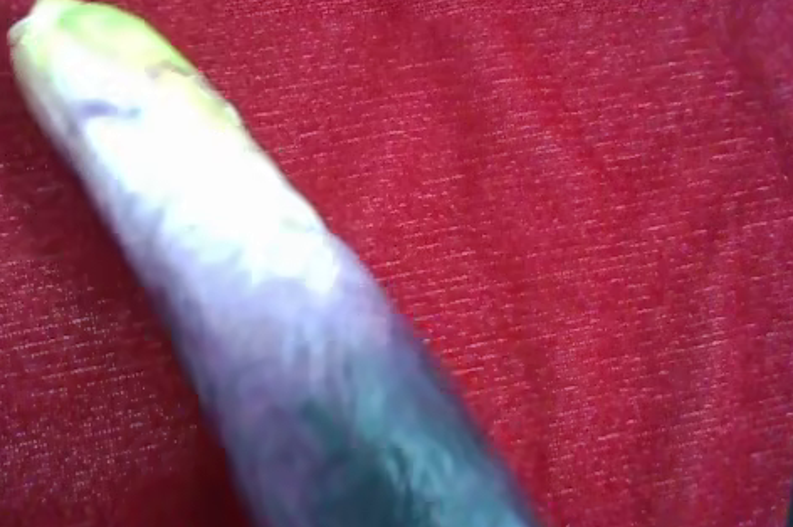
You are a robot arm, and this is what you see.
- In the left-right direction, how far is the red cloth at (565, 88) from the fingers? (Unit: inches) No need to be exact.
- 2 inches to the right.
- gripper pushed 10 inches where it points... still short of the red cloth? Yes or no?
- No.
